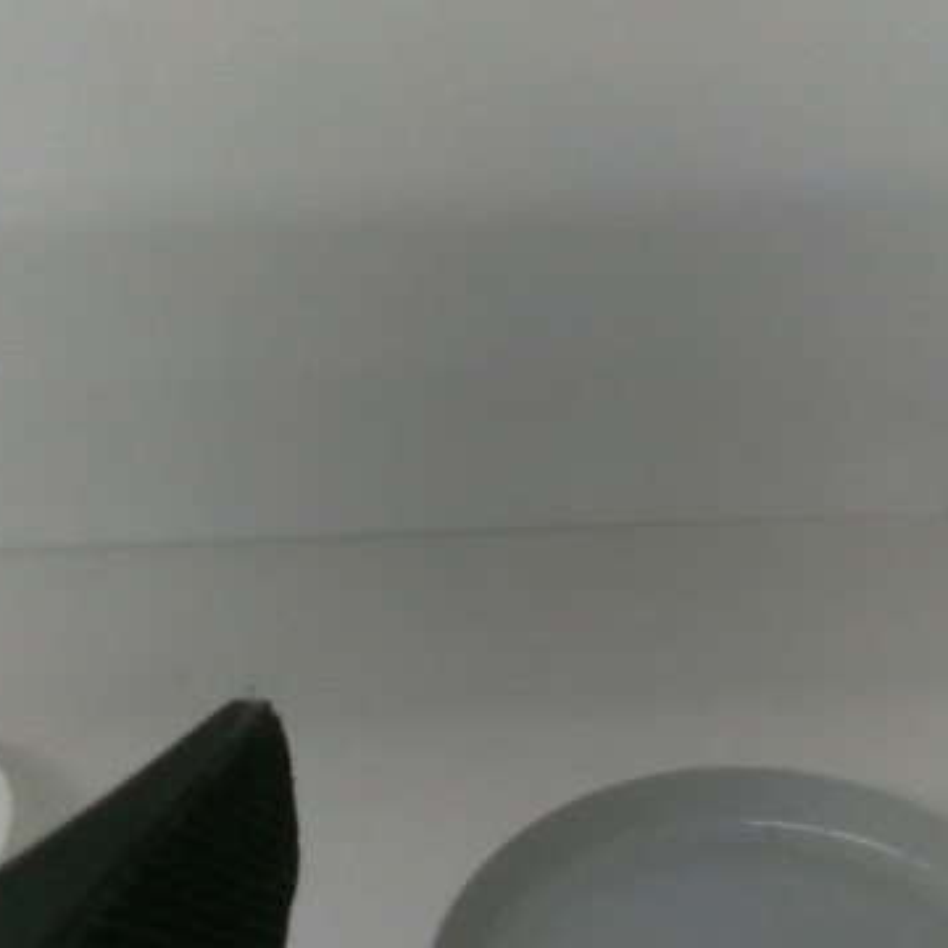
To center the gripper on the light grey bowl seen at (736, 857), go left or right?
With respect to the fingers, the light grey bowl seen at (736, 857) is located on the right.
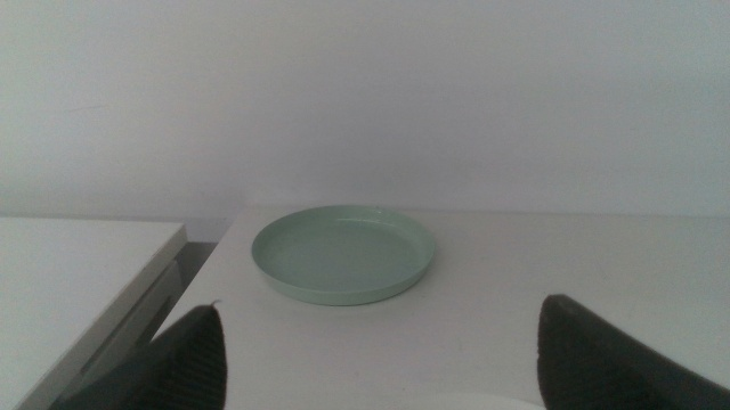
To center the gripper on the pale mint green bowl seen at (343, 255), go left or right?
With respect to the fingers, the pale mint green bowl seen at (343, 255) is located on the left.
